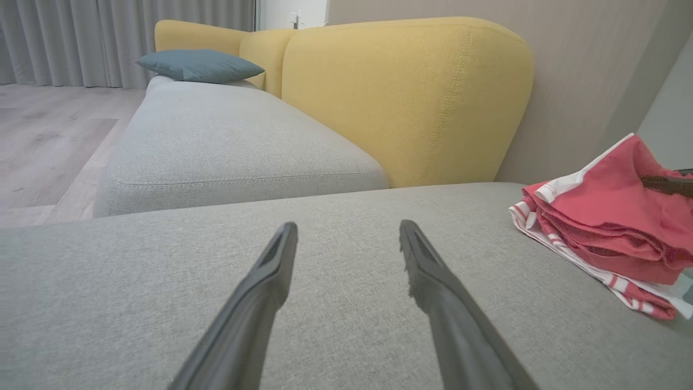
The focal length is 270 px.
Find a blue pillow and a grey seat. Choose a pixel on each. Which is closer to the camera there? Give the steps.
Blue pillow: pixel (206, 65), depth ≈ 128.6 cm
Grey seat: pixel (121, 280), depth ≈ 17.7 cm
Compare the depths: 17.7 < 128.6
Closer: grey seat
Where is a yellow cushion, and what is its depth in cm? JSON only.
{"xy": [414, 85], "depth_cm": 58.7}
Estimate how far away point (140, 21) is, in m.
2.516
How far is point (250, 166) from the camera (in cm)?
47.5
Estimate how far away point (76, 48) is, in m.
2.354
